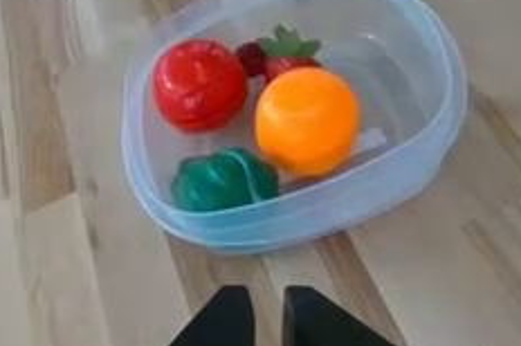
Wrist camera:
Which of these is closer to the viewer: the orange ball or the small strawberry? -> the orange ball
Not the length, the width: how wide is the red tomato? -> approx. 2.1 inches
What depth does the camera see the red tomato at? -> approx. 15.7 inches
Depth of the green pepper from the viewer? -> approx. 14.0 inches
